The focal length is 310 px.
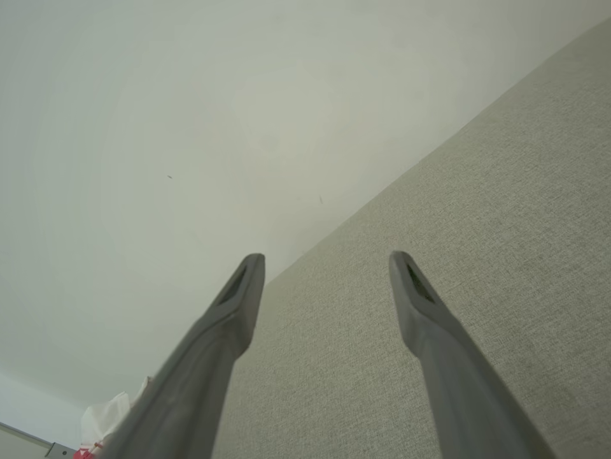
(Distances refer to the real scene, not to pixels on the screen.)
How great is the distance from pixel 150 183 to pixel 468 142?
58.8 centimetres

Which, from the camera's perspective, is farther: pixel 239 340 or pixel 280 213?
pixel 280 213

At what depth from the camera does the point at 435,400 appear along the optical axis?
68 mm

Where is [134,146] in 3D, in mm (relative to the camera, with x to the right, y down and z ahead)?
(-324, -158, 621)

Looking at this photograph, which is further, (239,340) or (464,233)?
(464,233)

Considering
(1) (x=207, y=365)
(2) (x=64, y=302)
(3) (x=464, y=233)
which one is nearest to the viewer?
(1) (x=207, y=365)

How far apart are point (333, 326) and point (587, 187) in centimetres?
23.3

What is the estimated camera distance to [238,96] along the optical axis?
0.562 m

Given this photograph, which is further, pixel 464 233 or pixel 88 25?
pixel 88 25

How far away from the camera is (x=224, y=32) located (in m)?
0.516

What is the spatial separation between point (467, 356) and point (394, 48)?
558 mm

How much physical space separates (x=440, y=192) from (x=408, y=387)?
7.87 inches

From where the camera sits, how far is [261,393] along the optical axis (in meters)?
0.319

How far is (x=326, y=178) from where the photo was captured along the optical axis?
625 mm

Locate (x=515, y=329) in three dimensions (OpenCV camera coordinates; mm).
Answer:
(125, 59, 174)

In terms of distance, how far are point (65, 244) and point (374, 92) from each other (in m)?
0.748

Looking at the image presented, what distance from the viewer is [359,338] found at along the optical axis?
10.39 inches

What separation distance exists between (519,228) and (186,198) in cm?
60.7

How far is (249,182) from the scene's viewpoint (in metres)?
0.639

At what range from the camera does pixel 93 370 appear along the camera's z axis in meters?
0.975

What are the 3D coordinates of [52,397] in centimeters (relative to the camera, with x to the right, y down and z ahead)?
(-82.6, 54.8, 106.2)

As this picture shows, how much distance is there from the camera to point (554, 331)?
0.158 metres

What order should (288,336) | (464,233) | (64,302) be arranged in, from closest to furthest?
1. (464,233)
2. (288,336)
3. (64,302)
